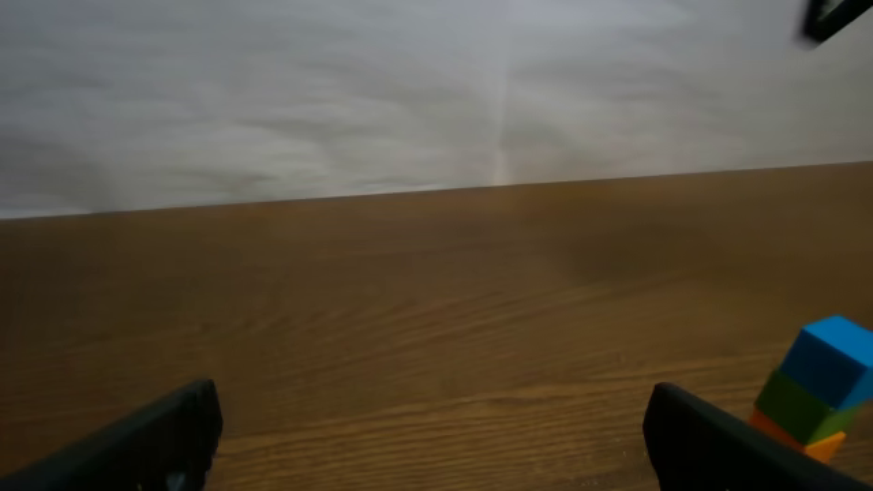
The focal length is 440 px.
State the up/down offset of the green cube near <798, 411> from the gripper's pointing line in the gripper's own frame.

About 9.3 centimeters down.

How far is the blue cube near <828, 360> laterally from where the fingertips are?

Best guess: 18.3 centimeters right.

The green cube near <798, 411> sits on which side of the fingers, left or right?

Right, no doubt.

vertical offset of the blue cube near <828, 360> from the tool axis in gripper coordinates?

Move 6.3 centimeters down.

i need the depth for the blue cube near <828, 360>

Around 20.3 centimeters.

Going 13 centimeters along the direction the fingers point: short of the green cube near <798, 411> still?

no

